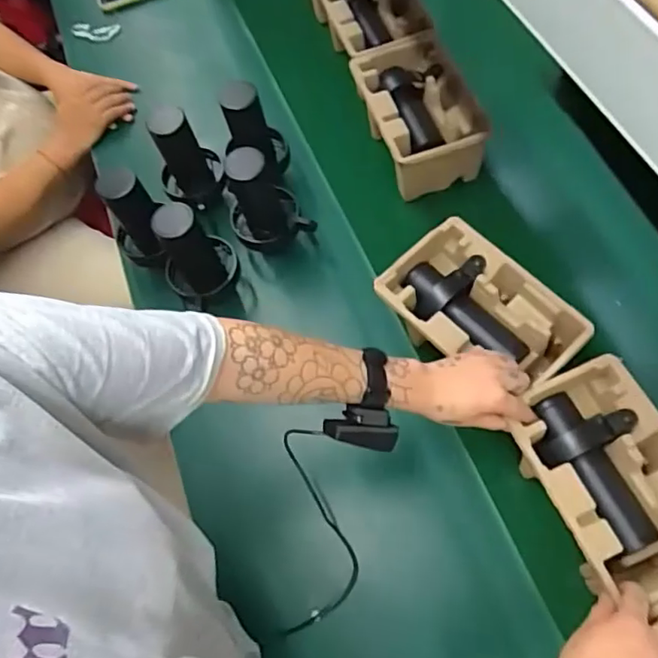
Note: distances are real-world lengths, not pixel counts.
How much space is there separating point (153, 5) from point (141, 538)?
42.81 inches

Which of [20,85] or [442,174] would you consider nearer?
[442,174]

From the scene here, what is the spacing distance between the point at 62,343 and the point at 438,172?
613 mm

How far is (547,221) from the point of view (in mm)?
958

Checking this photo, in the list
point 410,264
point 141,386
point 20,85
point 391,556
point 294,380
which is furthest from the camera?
point 20,85

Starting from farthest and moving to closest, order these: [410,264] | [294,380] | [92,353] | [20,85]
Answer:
[20,85] > [410,264] > [294,380] > [92,353]

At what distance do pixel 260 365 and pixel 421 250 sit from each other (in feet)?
1.101

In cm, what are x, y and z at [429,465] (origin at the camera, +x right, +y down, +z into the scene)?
(12.0, 16.3, 67.9)

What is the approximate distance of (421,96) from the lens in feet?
2.803

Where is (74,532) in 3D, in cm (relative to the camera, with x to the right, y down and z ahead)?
(-12.1, 9.7, 27.5)

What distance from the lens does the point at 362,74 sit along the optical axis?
842 millimetres

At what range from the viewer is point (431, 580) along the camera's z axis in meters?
0.630

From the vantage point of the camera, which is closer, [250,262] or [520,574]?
[520,574]

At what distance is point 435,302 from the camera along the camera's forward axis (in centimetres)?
69.7

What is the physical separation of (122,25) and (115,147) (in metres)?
0.288

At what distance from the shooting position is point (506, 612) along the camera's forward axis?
23.15 inches

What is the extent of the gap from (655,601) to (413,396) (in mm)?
289

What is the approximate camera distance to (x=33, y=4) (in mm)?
1442

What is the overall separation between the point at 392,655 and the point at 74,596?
449mm

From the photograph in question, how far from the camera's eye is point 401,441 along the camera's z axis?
2.278 ft

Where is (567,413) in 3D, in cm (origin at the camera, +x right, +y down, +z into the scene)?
(27.3, 9.6, 64.7)

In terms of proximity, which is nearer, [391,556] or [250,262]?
[391,556]

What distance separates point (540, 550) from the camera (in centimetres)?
66.4
